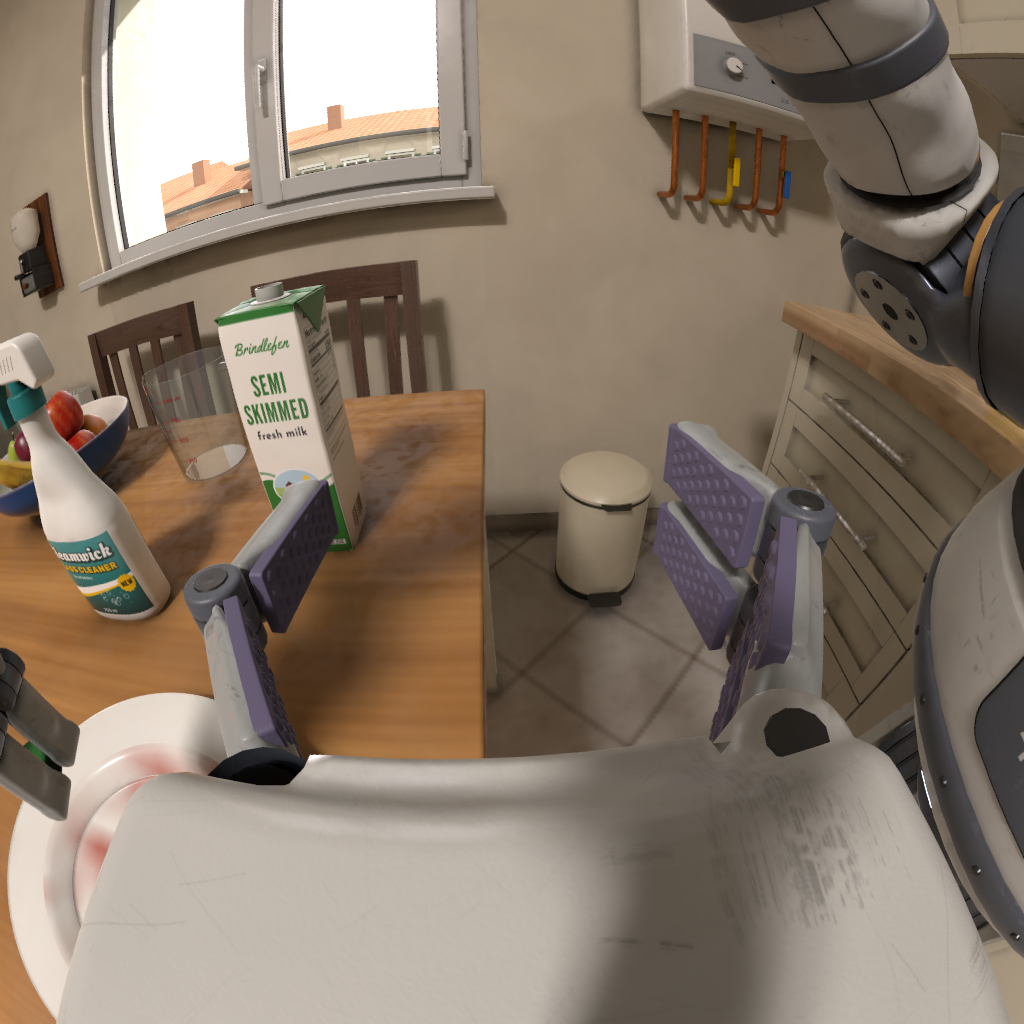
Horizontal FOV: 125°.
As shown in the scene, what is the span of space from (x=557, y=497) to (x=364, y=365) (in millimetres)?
766

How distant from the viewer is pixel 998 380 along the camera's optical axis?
0.381 feet

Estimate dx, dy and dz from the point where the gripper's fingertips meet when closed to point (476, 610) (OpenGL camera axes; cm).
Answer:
(-2.3, -7.5, -21.8)

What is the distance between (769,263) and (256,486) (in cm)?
135.9

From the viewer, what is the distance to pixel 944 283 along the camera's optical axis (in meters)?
0.135

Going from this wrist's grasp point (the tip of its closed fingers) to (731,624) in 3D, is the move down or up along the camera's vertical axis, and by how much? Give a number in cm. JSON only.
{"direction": "down", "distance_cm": 2.9}

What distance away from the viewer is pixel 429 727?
270mm

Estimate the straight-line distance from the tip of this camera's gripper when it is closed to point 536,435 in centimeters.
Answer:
128.2

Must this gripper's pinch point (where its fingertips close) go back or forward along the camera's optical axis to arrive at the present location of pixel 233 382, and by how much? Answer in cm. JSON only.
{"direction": "forward", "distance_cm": 16.7}

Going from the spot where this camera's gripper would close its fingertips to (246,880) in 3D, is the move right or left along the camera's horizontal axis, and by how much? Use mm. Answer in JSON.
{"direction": "left", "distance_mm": 17}

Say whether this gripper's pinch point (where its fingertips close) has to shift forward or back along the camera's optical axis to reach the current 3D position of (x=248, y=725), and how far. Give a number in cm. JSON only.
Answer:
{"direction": "back", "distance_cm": 7.4}

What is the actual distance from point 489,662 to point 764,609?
40.16 inches

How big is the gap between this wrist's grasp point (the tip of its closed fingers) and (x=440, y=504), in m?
0.333

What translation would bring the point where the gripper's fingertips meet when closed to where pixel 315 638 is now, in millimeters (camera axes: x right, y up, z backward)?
(-145, -96, -195)

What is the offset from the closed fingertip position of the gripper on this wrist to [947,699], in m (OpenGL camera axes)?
(0.216, -0.091, -0.013)

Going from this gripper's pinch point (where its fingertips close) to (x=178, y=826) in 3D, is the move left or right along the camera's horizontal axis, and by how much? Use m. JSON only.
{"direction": "left", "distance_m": 0.026}

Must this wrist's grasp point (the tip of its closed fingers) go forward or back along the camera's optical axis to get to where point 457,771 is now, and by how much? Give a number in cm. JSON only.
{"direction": "back", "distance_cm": 8.9}

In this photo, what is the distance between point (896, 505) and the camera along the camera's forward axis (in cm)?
50.3

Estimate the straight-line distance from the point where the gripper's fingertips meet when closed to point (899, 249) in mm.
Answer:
218

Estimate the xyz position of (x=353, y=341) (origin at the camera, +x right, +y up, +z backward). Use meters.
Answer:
(-0.372, 0.401, -1.006)
